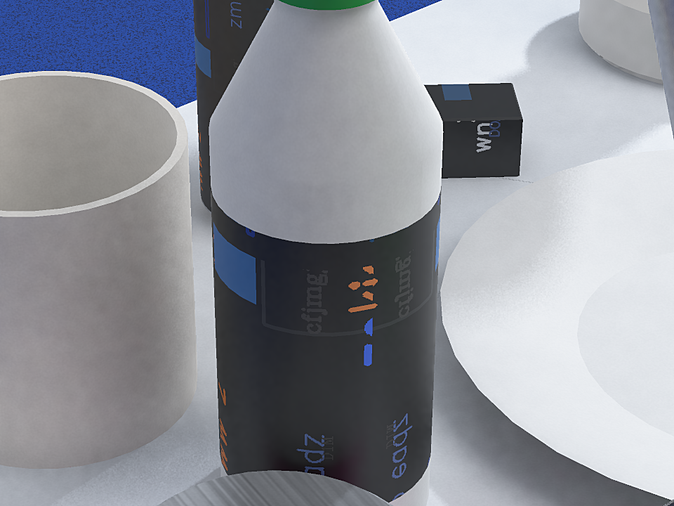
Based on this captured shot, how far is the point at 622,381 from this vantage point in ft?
1.979

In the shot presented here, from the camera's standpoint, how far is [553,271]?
2.121 ft

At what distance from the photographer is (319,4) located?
1.528ft

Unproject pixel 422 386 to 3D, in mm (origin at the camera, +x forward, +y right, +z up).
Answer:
(527, 23, -36)

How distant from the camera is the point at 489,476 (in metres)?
0.570

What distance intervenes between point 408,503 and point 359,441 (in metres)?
0.034

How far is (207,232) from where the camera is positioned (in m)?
0.684

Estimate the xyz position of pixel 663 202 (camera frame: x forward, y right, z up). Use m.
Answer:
(0.681, 0.115, 0.018)

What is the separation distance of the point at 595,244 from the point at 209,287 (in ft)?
0.435

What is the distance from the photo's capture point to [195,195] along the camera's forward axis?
27.79 inches

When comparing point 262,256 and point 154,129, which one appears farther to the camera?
point 154,129

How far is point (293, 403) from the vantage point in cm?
51.2

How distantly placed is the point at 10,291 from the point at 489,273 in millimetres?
171

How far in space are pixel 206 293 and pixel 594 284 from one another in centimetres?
13.1

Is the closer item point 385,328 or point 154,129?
point 385,328

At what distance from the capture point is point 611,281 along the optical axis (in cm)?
65.1

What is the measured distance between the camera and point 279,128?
47.6 centimetres

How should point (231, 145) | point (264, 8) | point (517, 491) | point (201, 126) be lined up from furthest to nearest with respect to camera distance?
point (201, 126) → point (264, 8) → point (517, 491) → point (231, 145)

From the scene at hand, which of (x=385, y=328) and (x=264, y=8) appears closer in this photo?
(x=385, y=328)

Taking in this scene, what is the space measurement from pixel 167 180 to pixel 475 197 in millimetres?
187

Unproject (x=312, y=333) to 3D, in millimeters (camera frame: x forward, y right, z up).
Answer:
(499, -6, -21)

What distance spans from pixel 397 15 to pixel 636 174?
2.075 m

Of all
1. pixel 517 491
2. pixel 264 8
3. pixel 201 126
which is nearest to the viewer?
pixel 517 491
